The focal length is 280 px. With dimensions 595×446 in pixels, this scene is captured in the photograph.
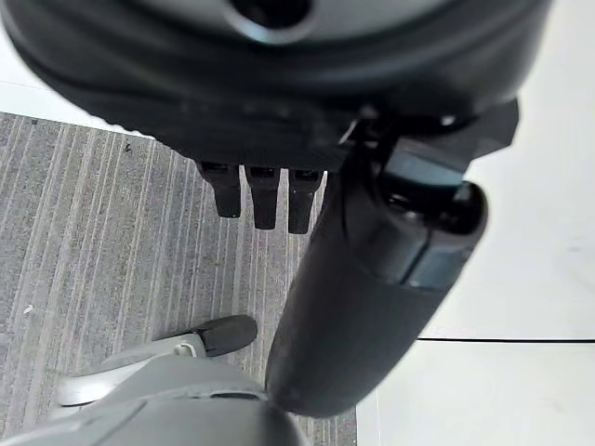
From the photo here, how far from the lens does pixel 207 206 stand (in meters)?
0.640

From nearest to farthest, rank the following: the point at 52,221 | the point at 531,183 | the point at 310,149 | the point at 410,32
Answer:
the point at 410,32
the point at 310,149
the point at 531,183
the point at 52,221

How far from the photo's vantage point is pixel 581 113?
284 millimetres

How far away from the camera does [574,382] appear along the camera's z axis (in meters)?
0.264

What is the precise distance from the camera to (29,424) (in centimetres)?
46.2

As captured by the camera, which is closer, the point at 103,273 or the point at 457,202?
the point at 457,202

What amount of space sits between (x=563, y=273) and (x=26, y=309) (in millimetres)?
804

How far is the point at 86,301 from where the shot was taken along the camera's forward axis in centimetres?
53.1

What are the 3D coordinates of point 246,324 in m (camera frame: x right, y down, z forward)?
(-0.132, 0.195, 0.598)

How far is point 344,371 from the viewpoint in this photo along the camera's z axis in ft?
0.236

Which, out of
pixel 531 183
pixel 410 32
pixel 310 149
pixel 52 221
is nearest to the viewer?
pixel 410 32

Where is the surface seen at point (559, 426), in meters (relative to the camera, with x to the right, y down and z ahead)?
(0.247, 0.191, 0.271)

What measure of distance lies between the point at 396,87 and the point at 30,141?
80.2 cm

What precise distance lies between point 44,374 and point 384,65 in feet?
2.305

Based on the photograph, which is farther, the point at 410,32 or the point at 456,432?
the point at 456,432

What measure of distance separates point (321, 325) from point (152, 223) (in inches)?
24.64

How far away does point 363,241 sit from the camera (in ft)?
0.185

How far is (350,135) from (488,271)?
38.6 centimetres

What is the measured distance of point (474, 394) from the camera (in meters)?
0.369

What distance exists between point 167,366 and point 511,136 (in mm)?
235

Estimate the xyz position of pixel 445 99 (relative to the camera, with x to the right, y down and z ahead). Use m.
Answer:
(0.026, -0.025, 0.054)

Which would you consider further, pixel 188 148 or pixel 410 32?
pixel 188 148

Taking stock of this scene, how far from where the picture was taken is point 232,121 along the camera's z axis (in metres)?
0.058
